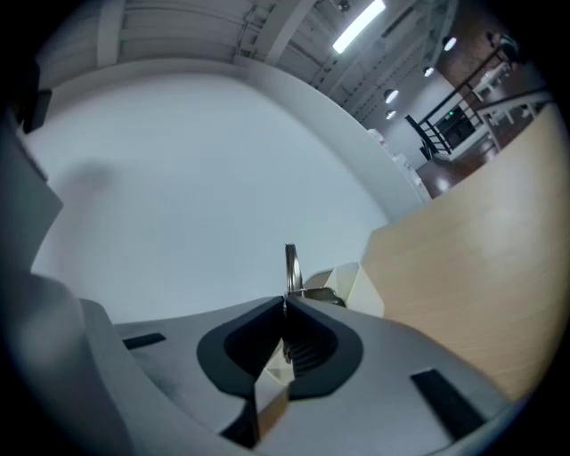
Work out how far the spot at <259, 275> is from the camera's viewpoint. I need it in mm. Roughly 233 millimetres.
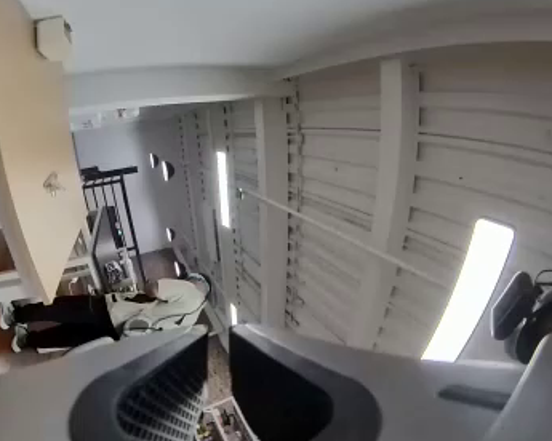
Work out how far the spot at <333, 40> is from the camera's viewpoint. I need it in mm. Roughly 1275 millimetres.
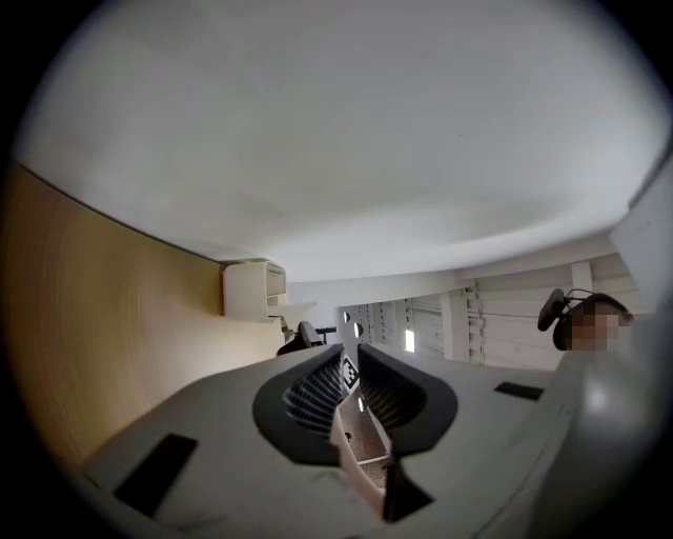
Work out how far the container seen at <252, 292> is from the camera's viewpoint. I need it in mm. Roughly 323 millimetres.
